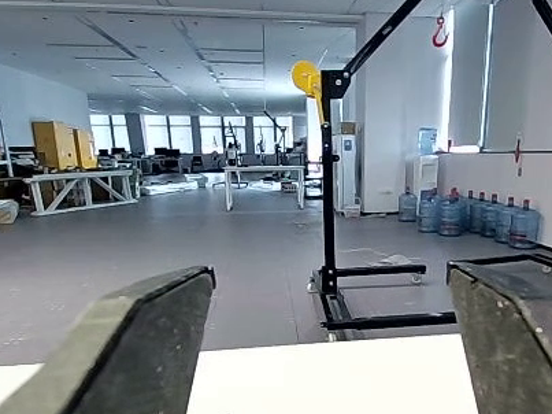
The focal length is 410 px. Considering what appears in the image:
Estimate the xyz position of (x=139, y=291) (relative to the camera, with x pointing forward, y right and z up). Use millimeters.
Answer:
(78, -25, -16)

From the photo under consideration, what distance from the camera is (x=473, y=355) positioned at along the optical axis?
8.0cm

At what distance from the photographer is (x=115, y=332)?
67 millimetres

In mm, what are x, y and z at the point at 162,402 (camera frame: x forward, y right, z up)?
(75, -21, -36)

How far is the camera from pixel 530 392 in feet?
0.19

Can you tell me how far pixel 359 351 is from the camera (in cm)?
45.1

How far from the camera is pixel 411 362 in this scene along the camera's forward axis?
1.373 feet

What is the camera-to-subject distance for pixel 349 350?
0.45 m

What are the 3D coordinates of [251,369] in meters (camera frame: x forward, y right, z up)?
(0.429, -0.026, -0.172)

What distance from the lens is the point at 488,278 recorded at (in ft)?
0.25

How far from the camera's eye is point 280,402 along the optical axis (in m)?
0.37

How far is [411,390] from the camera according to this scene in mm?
370
